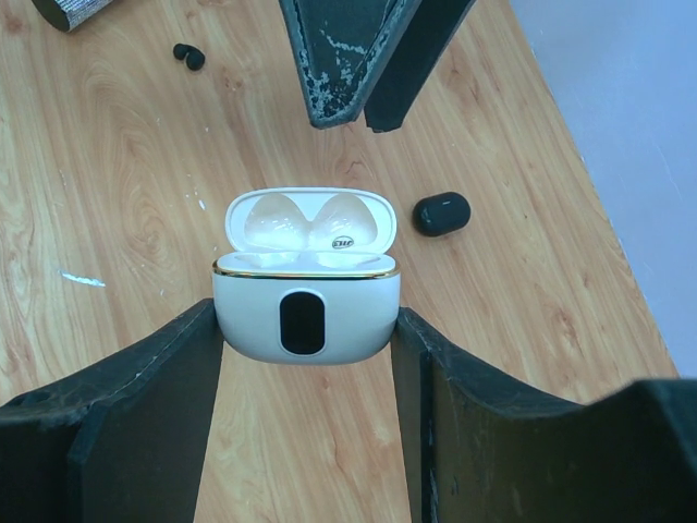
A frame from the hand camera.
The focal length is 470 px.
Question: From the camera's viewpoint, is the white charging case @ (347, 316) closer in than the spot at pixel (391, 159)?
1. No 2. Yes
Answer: 2

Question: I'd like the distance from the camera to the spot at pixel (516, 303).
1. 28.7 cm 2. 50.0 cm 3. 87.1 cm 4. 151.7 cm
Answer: 2

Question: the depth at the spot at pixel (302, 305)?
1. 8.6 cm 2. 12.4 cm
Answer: 2

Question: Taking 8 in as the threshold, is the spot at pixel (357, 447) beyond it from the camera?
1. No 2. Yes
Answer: 2

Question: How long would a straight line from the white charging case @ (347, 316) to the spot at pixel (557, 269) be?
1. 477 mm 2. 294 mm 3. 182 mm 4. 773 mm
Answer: 1

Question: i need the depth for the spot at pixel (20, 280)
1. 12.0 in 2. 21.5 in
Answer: 1

